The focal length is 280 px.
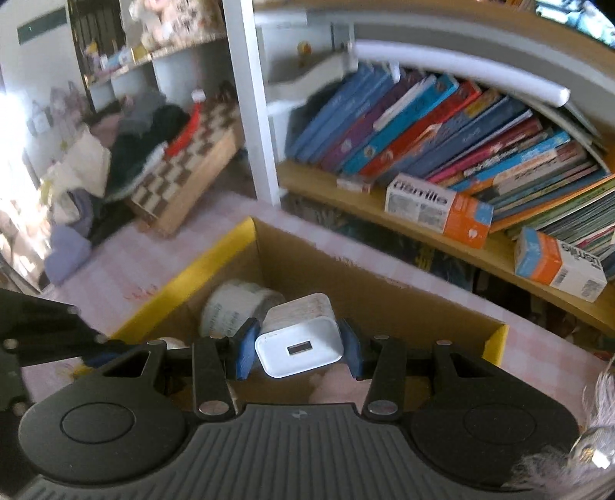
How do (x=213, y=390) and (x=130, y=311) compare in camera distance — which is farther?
(x=130, y=311)

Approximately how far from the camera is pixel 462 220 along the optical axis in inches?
12.11

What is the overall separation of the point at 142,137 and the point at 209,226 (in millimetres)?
273

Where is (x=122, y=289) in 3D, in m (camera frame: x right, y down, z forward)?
(-0.261, 0.050, 0.370)

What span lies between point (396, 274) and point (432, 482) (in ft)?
1.084

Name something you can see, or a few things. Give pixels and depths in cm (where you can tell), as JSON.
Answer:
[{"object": "white charger", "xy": [300, 342]}, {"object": "box", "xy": [227, 246], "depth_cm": 24.9}, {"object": "roll", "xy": [235, 308], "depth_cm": 23.3}]

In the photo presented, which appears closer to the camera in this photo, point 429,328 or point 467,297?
point 429,328

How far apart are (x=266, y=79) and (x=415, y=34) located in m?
0.282

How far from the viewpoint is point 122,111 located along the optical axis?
49.6 centimetres

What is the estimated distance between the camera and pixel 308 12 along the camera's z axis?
0.322 meters

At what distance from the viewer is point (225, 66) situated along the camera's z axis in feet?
2.281

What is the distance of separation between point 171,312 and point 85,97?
8.368 ft

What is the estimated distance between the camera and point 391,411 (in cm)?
5.4

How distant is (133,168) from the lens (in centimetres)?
49.0

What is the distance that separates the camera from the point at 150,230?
0.468 metres

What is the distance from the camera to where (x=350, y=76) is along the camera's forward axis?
0.343 metres

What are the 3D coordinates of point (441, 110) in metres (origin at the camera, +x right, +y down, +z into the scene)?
(0.180, -0.180, 0.292)
